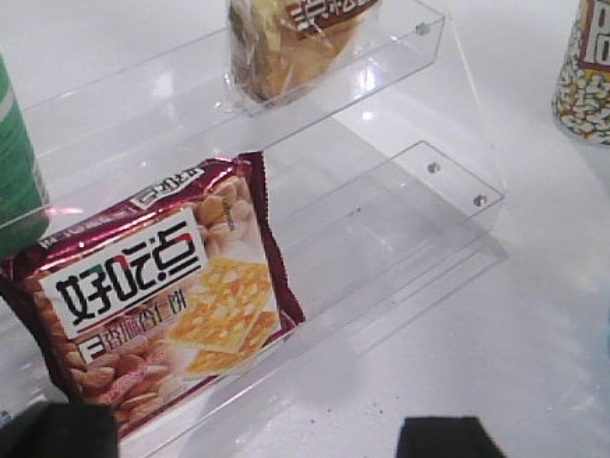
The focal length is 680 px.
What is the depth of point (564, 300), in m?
0.453
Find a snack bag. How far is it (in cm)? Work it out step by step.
Pixel: (155, 298)
Endpoints: (46, 358), (271, 233)
Span in the image = √((271 − 46)² + (358 − 233)²) = 257 px
Actual span ≈ 13.4 cm
Depth = focal length × actual span ÷ span in the image = 680 × 13.4 ÷ 257 = 35.5 cm
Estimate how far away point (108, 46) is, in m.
0.648
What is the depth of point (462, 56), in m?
0.626
